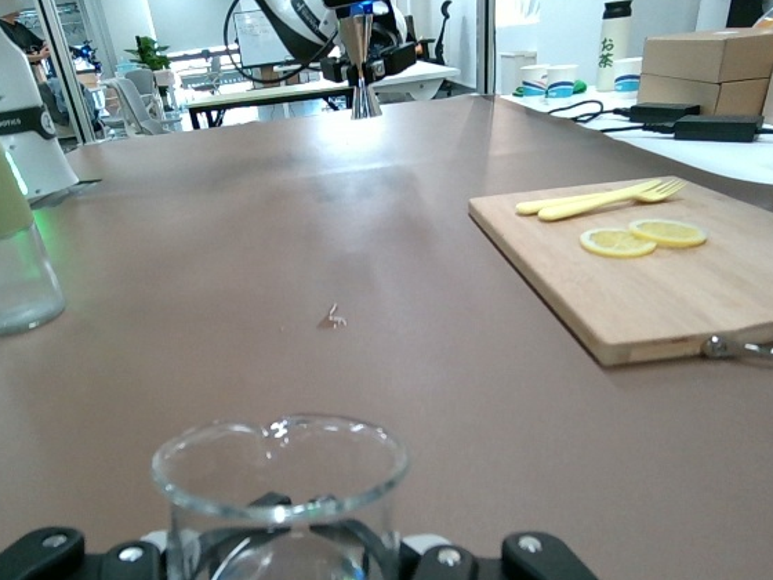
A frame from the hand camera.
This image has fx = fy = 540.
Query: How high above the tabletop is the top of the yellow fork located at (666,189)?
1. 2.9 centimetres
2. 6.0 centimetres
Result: 1. 2.9 centimetres
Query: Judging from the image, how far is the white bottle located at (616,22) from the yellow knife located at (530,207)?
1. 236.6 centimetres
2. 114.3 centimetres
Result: 2. 114.3 centimetres
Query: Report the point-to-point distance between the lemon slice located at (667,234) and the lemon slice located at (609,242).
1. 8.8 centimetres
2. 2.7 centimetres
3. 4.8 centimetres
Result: 3. 4.8 centimetres
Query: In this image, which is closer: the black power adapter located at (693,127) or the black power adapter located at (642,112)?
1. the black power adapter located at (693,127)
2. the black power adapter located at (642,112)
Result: 1. the black power adapter located at (693,127)
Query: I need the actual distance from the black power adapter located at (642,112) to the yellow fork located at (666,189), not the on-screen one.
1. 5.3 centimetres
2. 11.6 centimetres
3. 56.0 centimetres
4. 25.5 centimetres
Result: 3. 56.0 centimetres
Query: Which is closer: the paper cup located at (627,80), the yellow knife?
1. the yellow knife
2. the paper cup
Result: 1. the yellow knife
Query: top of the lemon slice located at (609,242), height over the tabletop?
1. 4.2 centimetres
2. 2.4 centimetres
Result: 2. 2.4 centimetres
